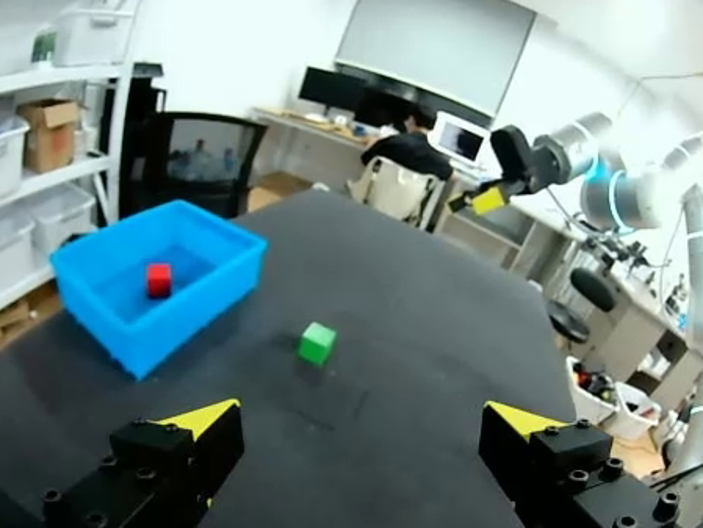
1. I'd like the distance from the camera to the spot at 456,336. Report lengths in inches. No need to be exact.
About 19 in from the camera.
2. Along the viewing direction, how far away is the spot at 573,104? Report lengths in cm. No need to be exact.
Its depth is about 236 cm.
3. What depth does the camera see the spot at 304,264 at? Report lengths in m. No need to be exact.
0.54 m, roughly.
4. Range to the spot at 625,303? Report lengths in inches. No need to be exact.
56 in, roughly.
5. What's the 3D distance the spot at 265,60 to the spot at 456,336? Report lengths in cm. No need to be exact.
~270 cm
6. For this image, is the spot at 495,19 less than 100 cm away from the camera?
Nope.
